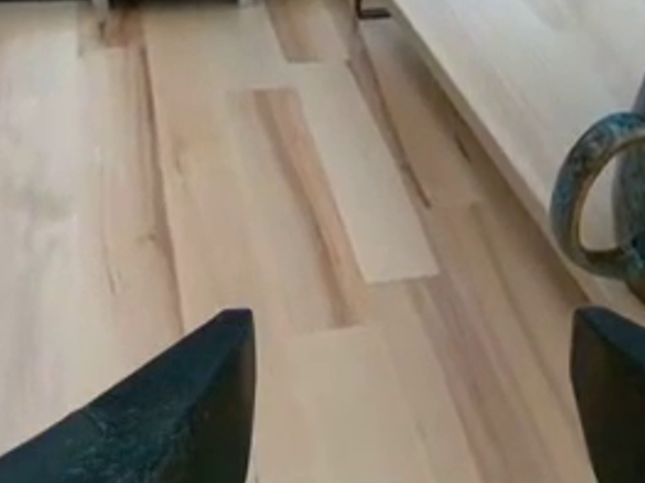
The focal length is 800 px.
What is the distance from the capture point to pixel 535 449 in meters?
0.349

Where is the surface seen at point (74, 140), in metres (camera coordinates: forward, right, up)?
(0.472, -0.146, 0.060)

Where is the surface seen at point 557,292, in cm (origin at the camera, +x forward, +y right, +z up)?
(41.5, 12.4, -2.7)

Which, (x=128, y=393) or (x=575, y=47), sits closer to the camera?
(x=128, y=393)

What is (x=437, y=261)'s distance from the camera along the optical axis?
16.74 inches

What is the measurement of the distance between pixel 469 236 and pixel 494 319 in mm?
59

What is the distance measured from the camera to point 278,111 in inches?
20.04

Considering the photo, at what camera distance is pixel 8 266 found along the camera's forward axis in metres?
0.400

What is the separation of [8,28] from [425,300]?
35.5cm

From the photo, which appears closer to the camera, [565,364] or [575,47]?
[565,364]

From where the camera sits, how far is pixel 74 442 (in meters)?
0.069

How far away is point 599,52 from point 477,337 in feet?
0.769

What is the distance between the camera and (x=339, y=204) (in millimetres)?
451

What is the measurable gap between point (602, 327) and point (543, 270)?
1.114 ft

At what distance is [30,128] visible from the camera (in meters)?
0.476

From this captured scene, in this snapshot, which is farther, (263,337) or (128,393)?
(263,337)

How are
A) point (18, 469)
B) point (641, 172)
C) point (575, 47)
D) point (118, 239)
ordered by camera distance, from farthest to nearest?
1. point (575, 47)
2. point (118, 239)
3. point (641, 172)
4. point (18, 469)

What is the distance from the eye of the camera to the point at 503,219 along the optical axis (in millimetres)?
453

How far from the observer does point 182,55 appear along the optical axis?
1.791ft

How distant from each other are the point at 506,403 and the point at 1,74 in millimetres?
372

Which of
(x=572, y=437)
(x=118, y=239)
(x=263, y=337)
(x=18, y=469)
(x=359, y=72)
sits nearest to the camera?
(x=18, y=469)

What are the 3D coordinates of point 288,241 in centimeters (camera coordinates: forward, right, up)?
(42.7, -1.8, 0.1)

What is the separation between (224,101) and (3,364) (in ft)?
0.738
